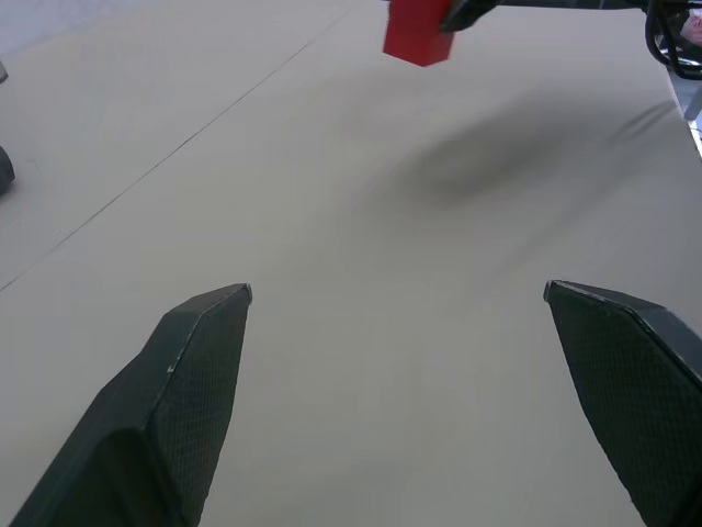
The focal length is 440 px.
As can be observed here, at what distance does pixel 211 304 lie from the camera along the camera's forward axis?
7.8cm

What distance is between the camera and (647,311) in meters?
0.07

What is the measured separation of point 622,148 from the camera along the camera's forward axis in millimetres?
334

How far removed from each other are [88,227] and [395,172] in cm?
21.9

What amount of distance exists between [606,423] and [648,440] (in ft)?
0.04

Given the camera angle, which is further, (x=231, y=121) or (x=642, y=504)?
(x=231, y=121)

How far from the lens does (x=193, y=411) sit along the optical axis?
6.6 centimetres

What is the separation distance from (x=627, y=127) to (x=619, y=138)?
0.03 metres

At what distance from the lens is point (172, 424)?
60mm

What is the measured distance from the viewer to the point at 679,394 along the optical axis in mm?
61

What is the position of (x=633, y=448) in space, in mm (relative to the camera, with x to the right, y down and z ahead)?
(47, 30, 71)

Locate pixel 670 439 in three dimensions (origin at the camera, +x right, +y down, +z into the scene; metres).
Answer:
(0.047, 0.026, 0.063)

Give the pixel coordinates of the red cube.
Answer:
(417, 30)

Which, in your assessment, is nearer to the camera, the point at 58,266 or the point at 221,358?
the point at 221,358

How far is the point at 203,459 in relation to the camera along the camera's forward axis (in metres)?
0.07

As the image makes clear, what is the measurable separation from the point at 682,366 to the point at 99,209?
34.6 cm

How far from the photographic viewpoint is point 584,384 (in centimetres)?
8.6

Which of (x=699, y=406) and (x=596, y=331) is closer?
(x=699, y=406)
